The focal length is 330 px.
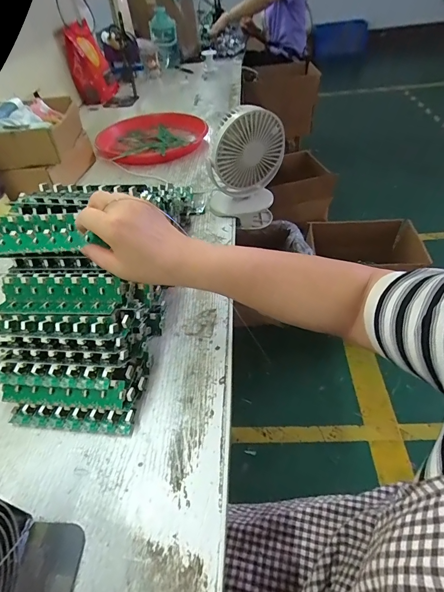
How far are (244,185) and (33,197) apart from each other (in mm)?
349

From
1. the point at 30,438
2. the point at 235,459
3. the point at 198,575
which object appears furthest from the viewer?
the point at 235,459

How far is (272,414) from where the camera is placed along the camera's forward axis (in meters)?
1.16

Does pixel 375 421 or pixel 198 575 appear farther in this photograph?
pixel 375 421

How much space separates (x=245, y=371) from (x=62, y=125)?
888 mm

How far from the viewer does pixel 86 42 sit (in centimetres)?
115.2

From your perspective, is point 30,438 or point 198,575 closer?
point 198,575

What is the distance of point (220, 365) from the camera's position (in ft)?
1.31

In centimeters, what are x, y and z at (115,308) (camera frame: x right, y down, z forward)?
(-11.8, 1.4, 36.6)

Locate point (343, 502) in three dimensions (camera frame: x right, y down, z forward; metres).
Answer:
(0.157, 0.266, 0.426)

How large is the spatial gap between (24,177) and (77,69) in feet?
2.42

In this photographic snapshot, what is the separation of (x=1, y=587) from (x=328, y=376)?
1.01 meters

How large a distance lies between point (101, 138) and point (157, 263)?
767 mm

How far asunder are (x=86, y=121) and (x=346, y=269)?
4.071 ft

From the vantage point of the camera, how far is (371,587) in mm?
231

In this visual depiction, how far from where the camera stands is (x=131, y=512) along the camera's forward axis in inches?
11.76

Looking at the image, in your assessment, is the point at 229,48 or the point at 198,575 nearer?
the point at 198,575

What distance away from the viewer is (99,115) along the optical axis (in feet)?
4.02

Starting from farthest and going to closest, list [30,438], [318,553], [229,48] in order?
[229,48] > [318,553] > [30,438]

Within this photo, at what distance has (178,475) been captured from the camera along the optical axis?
31.7 cm

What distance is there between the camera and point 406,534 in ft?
0.73

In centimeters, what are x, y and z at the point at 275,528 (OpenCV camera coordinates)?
(6.7, 29.3, 41.7)

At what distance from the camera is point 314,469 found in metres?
0.95
